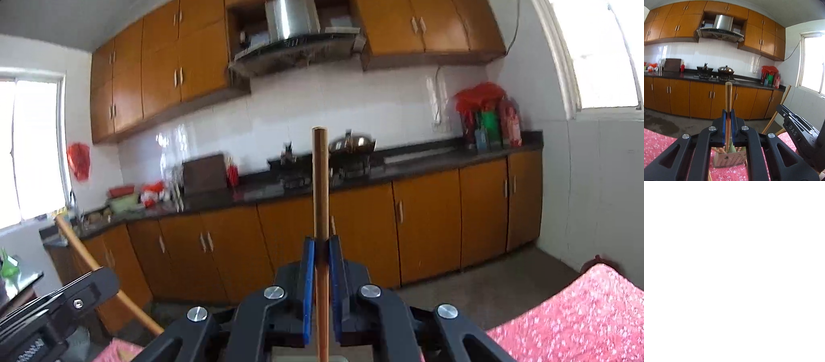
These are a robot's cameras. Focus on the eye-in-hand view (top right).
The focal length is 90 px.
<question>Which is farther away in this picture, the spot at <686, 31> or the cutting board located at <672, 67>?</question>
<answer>The more distant is the cutting board located at <672, 67>.</answer>
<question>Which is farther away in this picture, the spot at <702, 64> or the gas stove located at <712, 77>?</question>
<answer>The more distant is the spot at <702, 64>.</answer>
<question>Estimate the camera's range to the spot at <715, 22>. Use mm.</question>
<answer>Roughly 1181 millimetres from the viewpoint.</answer>
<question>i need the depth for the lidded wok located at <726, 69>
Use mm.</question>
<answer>1421 millimetres or so.</answer>
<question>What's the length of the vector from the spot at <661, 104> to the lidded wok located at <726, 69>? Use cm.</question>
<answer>About 132.6 centimetres apart.</answer>
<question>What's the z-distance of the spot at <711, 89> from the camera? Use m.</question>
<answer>Maybe 1.268 metres.</answer>
